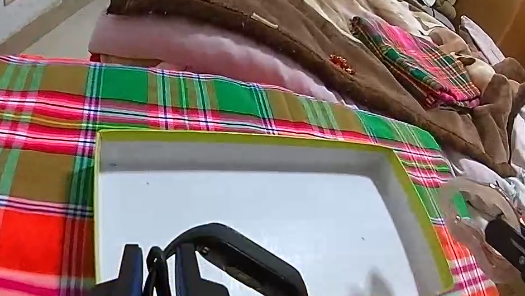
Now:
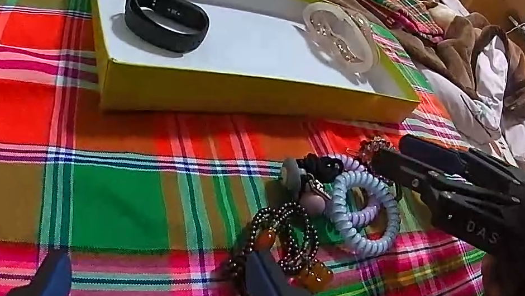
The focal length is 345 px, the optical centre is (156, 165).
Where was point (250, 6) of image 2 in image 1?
[282, 163]
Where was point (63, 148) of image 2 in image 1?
out of view
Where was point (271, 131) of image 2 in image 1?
out of view
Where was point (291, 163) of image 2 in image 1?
out of view
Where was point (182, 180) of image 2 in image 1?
out of view
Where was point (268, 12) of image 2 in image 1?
[302, 165]
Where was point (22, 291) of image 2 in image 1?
on the gripper
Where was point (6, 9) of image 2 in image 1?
out of view
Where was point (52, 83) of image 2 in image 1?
out of view
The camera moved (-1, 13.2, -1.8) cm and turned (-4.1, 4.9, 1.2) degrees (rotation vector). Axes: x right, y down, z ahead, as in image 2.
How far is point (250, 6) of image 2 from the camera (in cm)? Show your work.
Same point in image 1: (282, 163)
Lens distortion: too large to triangulate
Depth by eye ≈ 30.5 cm
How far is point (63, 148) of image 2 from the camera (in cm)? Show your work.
Same point in image 1: out of view, so can't triangulate
Depth by eye ≈ 16.8 cm
